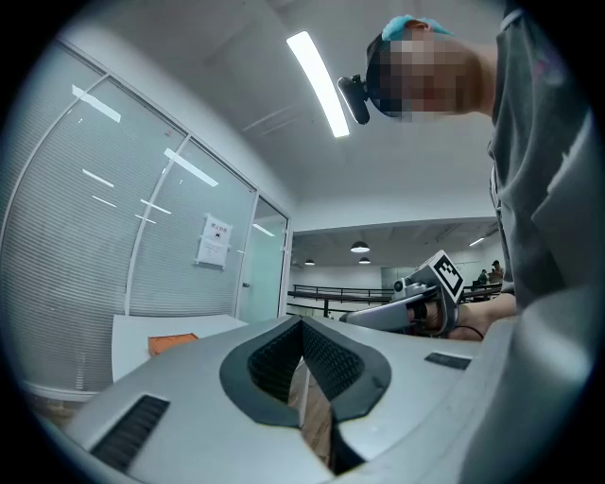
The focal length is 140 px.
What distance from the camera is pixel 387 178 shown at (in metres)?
2.28

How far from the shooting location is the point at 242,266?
1.64 m

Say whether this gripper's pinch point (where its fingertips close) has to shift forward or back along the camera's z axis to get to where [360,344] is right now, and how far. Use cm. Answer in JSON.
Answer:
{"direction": "back", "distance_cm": 5.6}

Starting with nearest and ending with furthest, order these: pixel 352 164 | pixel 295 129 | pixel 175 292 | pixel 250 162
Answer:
pixel 175 292 < pixel 250 162 < pixel 295 129 < pixel 352 164

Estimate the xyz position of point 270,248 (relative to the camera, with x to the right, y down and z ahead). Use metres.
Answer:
(-0.520, 0.097, 2.283)

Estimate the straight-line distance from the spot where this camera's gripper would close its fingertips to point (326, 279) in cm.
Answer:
632.9

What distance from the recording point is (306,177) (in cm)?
316.5

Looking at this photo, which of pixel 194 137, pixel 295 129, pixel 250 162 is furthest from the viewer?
pixel 295 129

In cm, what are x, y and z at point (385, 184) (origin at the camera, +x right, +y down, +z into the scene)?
(148.2, -103.6, 226.0)

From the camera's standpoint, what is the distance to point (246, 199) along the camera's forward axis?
5.776ft

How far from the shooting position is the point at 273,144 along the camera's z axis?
2345 millimetres

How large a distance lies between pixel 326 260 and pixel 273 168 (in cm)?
420.6

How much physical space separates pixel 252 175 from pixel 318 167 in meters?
1.68

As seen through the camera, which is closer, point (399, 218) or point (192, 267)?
point (192, 267)

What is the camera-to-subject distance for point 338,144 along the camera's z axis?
2352mm

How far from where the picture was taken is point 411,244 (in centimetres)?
509.2

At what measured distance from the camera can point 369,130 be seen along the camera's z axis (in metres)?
2.01

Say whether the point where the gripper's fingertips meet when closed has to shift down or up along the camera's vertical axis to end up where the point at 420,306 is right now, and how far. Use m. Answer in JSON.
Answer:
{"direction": "down", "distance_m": 0.021}

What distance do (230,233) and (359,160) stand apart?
282.4 cm

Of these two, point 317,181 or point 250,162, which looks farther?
point 317,181

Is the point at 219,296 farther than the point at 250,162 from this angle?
No

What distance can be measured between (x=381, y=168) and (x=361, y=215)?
3.624 ft

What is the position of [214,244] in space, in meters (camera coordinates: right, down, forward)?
(-0.904, 0.022, 1.320)

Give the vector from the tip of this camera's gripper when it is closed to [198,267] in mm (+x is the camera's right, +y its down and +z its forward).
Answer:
(-988, 182, 1055)

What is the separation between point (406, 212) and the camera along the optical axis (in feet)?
6.44

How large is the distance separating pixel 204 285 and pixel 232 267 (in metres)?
0.38

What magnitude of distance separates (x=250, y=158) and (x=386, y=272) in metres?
6.37
